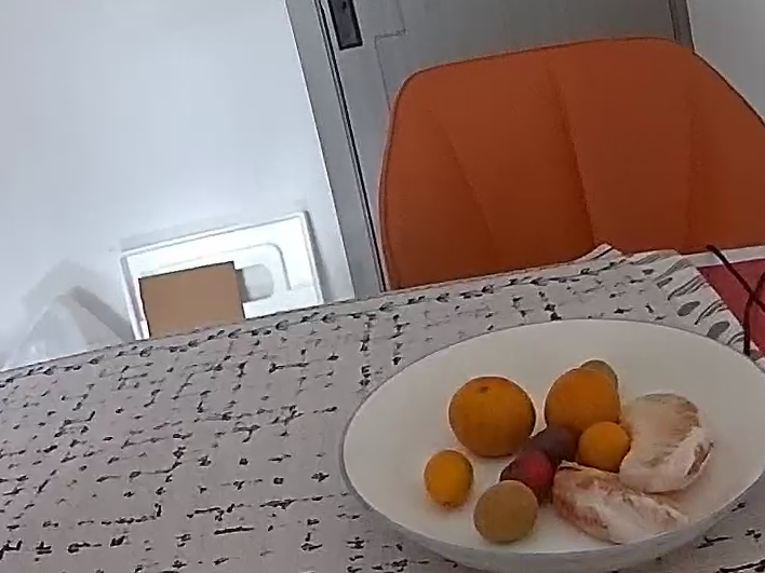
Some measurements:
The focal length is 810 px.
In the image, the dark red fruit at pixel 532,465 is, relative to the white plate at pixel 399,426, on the right.
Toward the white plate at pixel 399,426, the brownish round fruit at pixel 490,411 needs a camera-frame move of 42 mm left, 8 mm down and 21 mm forward.
